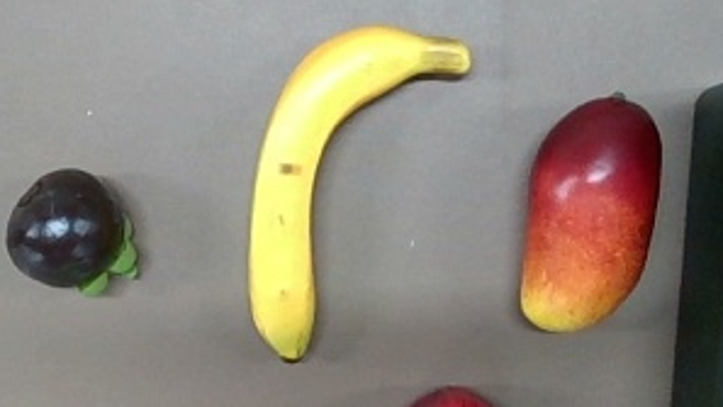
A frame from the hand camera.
After turning the printed photo 180 degrees, which side of the yellow banana is the dark purple fruit at (64, 227) on, right or left? -> Right.
For a person standing opposite the camera and facing it, which side of the yellow banana is the dark purple fruit at (64, 227) on from their point of view, left or right? -> Right.
If the red-yellow mango were pushed directly toward the centre of the photo, which way would it move in the image, right or left? -> Left.
